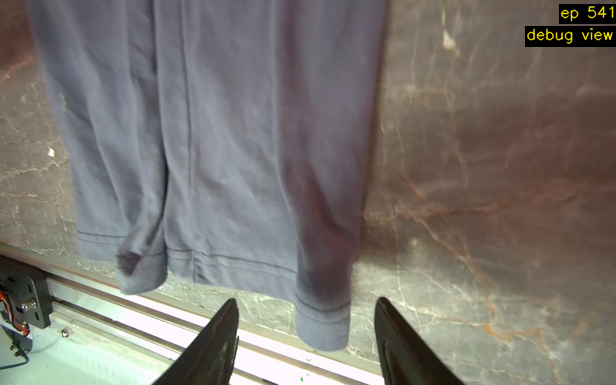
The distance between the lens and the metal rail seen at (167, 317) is 200 mm.
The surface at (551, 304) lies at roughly 111 mm from the camera.
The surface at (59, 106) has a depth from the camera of 160 mm.
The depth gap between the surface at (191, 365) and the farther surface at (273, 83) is 57 mm.
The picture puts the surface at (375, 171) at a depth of 123 mm.
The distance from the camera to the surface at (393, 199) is 123 mm.
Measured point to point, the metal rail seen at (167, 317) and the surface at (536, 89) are 297 mm apart.
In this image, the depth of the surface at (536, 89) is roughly 96 mm.
